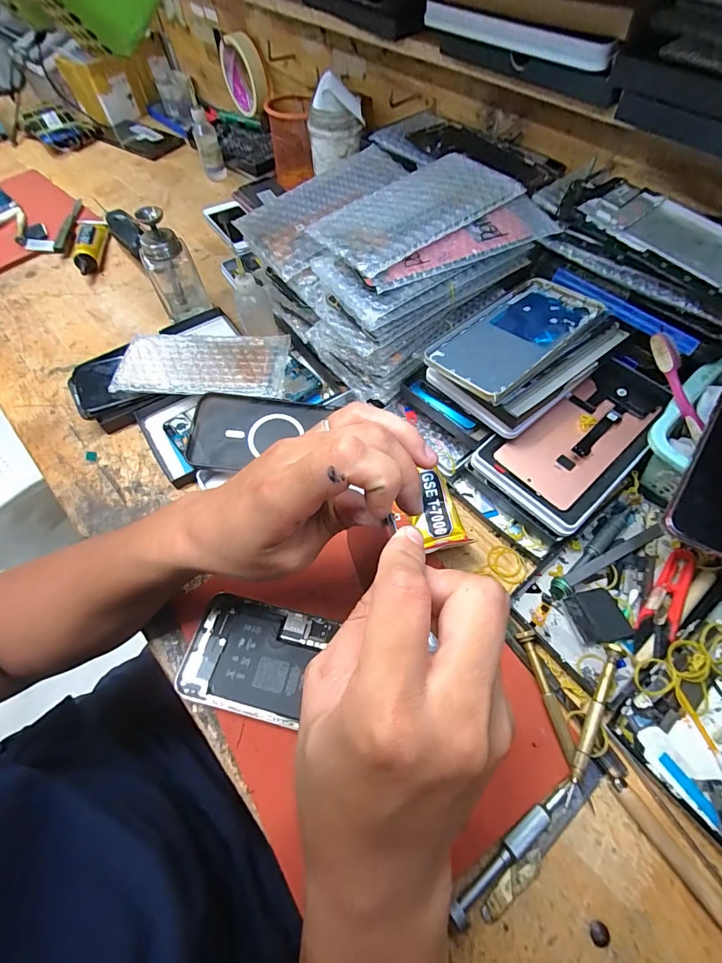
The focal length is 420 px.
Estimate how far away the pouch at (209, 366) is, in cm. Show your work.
Edge pixels: (118, 365), (286, 367)
Real size parallel to the image plane ~ 18.0 cm
Size in the image = sqrt((286 - 118)**2 + (367 - 365)**2) = 168 px
Distance = focal length * real size / size in the image = 420 * 18.0 / 168 = 45.0 cm
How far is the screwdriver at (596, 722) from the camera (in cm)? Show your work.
Edge pixels: (614, 646), (575, 783)
Real size parallel to the image plane ~ 9.7 cm
Size in the image = sqrt((614 - 575)**2 + (783 - 646)**2) = 142 px
Distance = focal length * real size / size in the image = 420 * 9.7 / 142 = 28.7 cm
